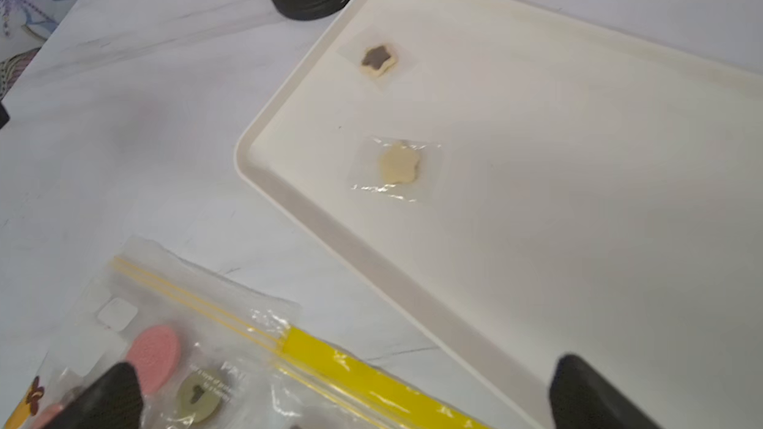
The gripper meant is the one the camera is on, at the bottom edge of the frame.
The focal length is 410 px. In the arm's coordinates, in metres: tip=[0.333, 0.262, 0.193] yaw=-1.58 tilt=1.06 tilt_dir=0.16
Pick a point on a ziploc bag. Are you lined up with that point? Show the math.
Ziploc bag: at (160, 313)
Spot straight below the gripper: (430, 424)
Error right in the image: about -0.202 m
Error up in the image: about 0.069 m
Image right, in the arm's axes = (cos(yaw), sin(yaw)) = (cos(-1.58), sin(-1.58)) = (-0.009, -1.000)
Image up, in the arm's axes = (-sin(yaw), cos(yaw)) = (1.000, -0.009)
Move = error right * image right + error up * image up = -0.202 * (-0.009, -1.000) + 0.069 * (1.000, -0.009) = (0.071, 0.201) m
New position = tip + move = (0.333, 0.262) + (0.071, 0.201) = (0.404, 0.463) m
Distance to move = sqrt(0.071^2 + 0.201^2) = 0.213 m
Lined up (within 0.02 m)? 0.213 >= 0.02, so no
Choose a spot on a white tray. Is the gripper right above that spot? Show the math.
White tray: at (678, 218)
Spot straight below the gripper: (430, 424)
Error right in the image: about 0.150 m
Error up in the image: about 0.091 m
Image right, in the arm's axes = (cos(yaw), sin(yaw)) = (cos(-1.58), sin(-1.58)) = (-0.009, -1.000)
Image up, in the arm's axes = (-sin(yaw), cos(yaw)) = (1.000, -0.009)
Move = error right * image right + error up * image up = 0.150 * (-0.009, -1.000) + 0.091 * (1.000, -0.009) = (0.090, -0.151) m
New position = tip + move = (0.333, 0.262) + (0.090, -0.151) = (0.423, 0.111) m
Distance to move = sqrt(0.090^2 + (-0.151)^2) = 0.176 m
Lined up (within 0.02 m)? 0.176 >= 0.02, so no
